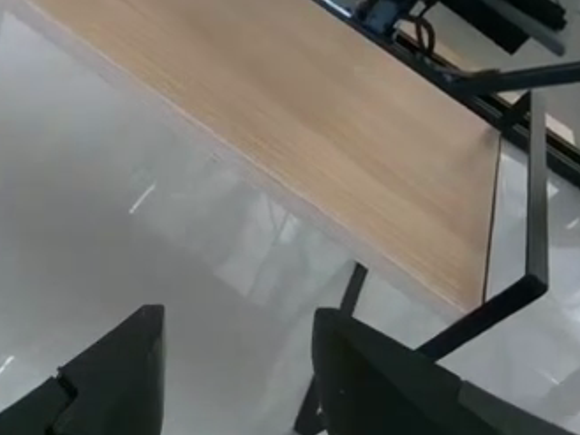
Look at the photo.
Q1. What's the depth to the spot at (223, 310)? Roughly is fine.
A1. About 16 inches from the camera.

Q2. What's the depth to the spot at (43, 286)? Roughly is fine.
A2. About 14 inches from the camera.

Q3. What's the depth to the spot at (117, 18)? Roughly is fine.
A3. About 11 inches from the camera.

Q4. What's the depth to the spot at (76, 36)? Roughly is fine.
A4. About 10 inches from the camera.

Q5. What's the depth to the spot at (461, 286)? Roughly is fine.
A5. About 11 inches from the camera.

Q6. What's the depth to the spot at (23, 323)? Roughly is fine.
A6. About 13 inches from the camera.

